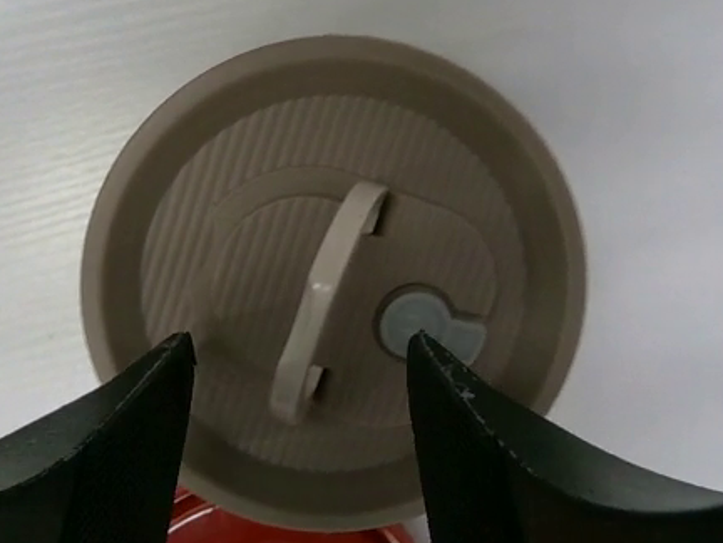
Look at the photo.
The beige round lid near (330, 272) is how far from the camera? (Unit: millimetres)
140 millimetres
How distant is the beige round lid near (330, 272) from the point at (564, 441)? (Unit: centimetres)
6.4 centimetres
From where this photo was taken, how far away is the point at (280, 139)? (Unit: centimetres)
14.4 centimetres
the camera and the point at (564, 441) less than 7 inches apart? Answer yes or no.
yes
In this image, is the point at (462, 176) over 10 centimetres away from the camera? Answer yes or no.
yes
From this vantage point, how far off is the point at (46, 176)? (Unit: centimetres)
19.7 centimetres
